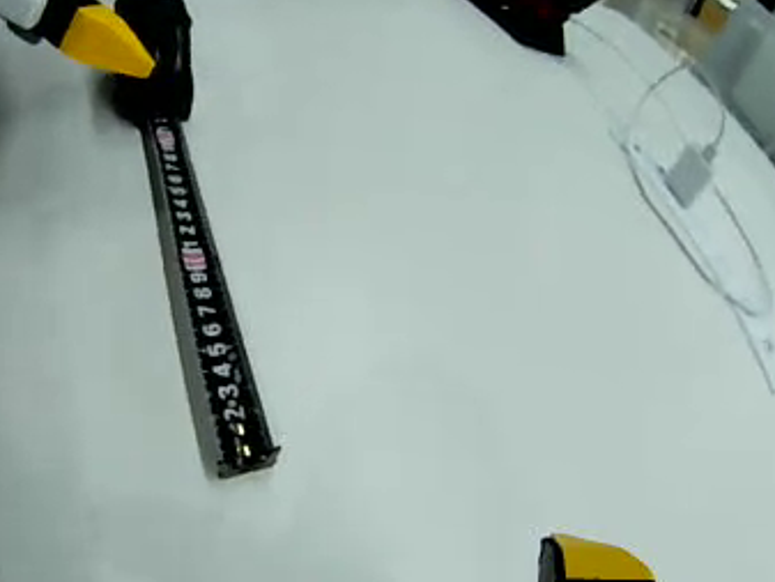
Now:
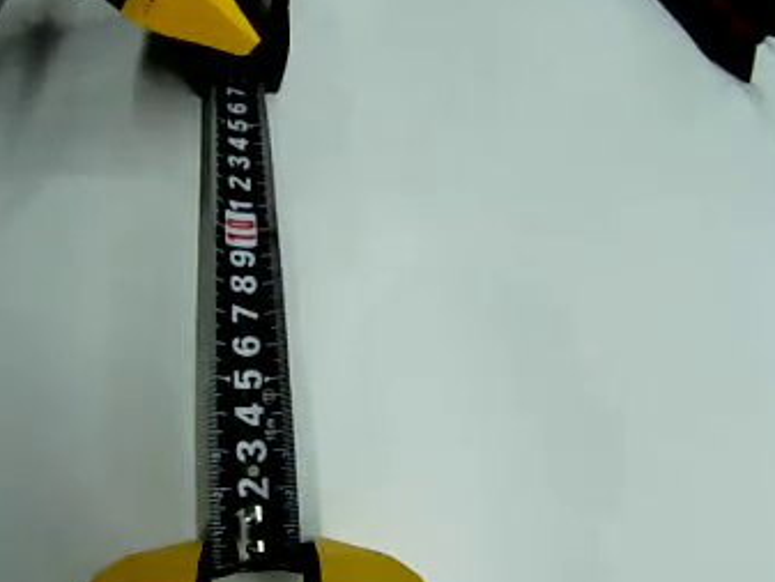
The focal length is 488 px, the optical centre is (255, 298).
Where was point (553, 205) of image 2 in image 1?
[385, 161]
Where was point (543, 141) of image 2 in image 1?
[376, 124]
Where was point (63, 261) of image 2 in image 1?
[68, 233]
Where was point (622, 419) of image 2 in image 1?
[458, 274]
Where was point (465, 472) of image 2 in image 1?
[350, 310]
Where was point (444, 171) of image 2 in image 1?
[307, 151]
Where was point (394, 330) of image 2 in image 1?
[287, 239]
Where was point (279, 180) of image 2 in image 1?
[201, 170]
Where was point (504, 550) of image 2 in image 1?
[392, 355]
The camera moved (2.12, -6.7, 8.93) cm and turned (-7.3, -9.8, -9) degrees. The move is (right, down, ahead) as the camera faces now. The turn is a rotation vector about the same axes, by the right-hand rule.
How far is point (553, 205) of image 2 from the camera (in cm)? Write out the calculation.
Match in image 1: (385, 161)
Lens distortion: too large to triangulate
Depth by eye ≈ 17.7 cm
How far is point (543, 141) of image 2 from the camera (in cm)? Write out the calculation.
Match in image 1: (376, 124)
Lens distortion: too large to triangulate
Depth by eye ≈ 19.2 cm
